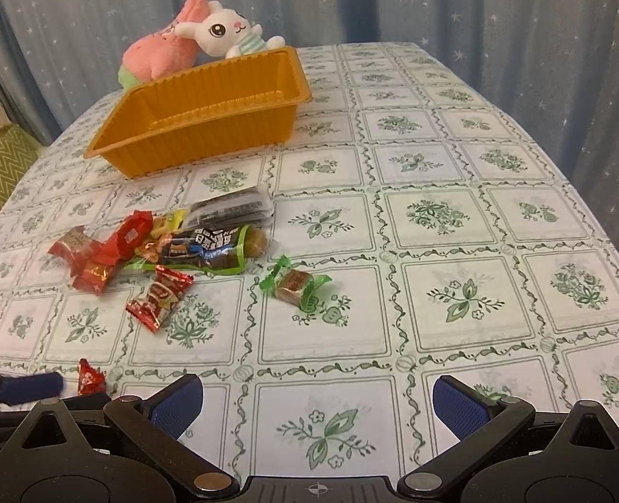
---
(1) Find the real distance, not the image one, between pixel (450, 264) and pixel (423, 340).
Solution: 2.8 inches
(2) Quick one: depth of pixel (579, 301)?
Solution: 8.4 inches
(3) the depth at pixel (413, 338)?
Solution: 8.6 inches
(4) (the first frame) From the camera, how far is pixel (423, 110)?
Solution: 17.2 inches
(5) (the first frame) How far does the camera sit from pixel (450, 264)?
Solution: 10.1 inches
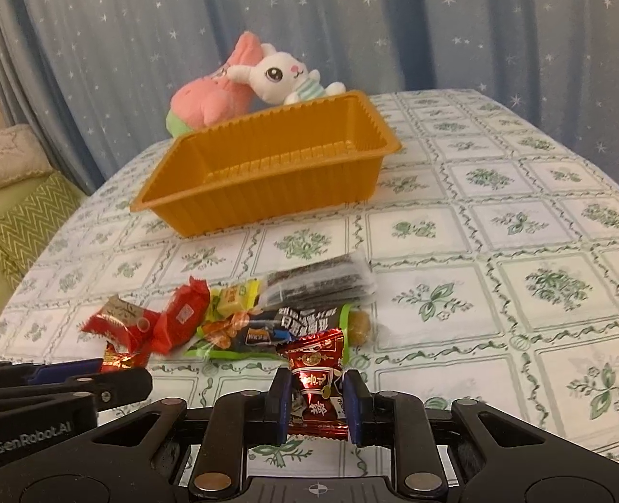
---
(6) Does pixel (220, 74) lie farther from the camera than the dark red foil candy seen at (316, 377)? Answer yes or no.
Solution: yes
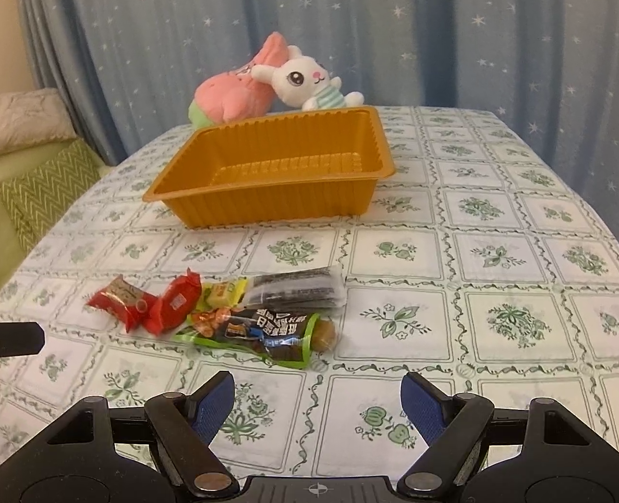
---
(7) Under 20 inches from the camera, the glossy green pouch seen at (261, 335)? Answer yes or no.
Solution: yes
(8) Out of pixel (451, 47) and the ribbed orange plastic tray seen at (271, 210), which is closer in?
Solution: the ribbed orange plastic tray seen at (271, 210)
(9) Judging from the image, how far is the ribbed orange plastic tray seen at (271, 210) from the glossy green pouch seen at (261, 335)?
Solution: 6.9 inches
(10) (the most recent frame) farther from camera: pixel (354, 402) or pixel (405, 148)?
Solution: pixel (405, 148)
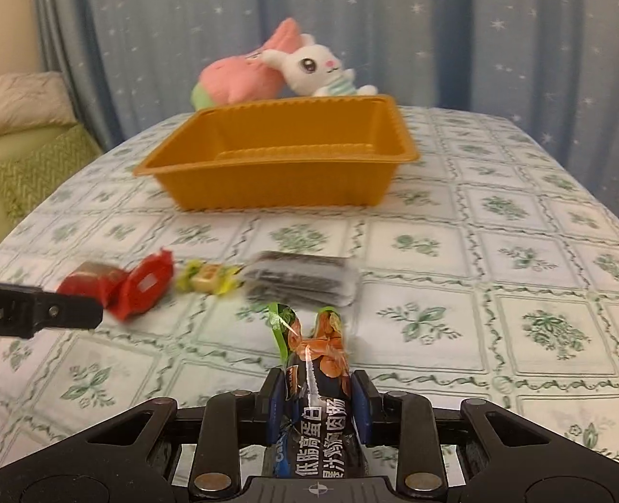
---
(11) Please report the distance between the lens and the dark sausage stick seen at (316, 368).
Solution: 5.2 inches
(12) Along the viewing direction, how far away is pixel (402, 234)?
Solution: 12.0 inches
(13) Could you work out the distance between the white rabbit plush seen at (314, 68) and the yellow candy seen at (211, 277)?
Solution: 17.1 inches
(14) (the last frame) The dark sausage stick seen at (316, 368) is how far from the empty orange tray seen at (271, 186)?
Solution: 9.2 inches
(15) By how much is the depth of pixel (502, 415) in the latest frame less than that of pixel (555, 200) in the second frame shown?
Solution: 9.1 inches
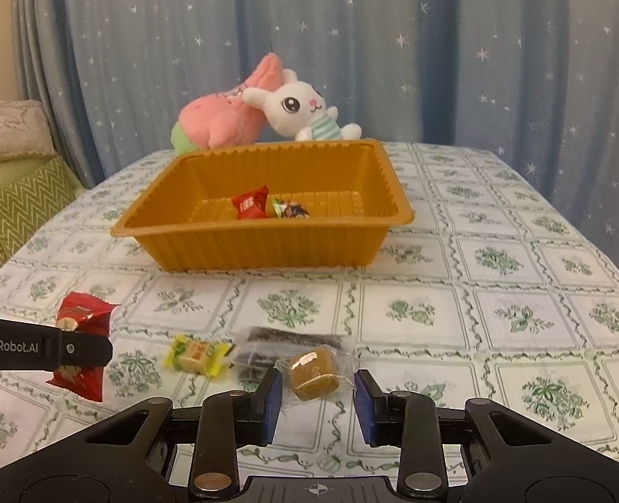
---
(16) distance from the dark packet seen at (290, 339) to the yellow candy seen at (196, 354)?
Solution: 2.7 inches
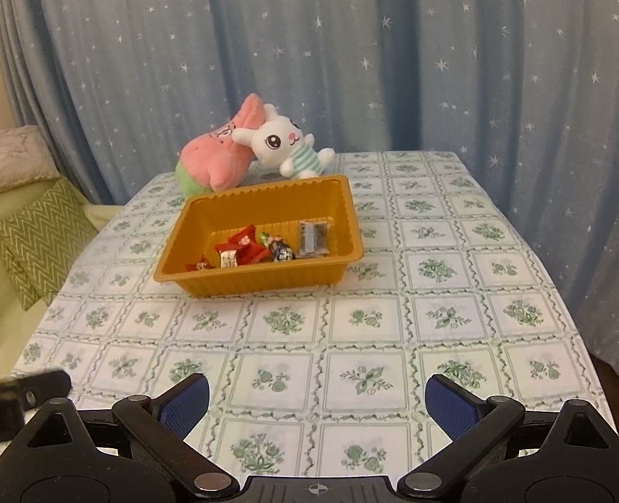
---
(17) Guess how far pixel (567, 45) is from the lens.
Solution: 22.4 inches
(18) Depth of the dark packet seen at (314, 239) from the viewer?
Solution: 20.7 inches
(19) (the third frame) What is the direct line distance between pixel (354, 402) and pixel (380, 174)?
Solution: 8.4 inches
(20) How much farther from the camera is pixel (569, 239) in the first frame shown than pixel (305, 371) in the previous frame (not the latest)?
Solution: 4.8 inches
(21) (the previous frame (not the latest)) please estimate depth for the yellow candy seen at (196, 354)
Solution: 9.3 inches
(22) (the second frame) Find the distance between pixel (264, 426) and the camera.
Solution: 3.3 inches
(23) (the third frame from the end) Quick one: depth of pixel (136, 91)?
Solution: 45.6 inches
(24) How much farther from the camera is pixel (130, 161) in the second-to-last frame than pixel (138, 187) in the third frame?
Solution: 25.7 inches
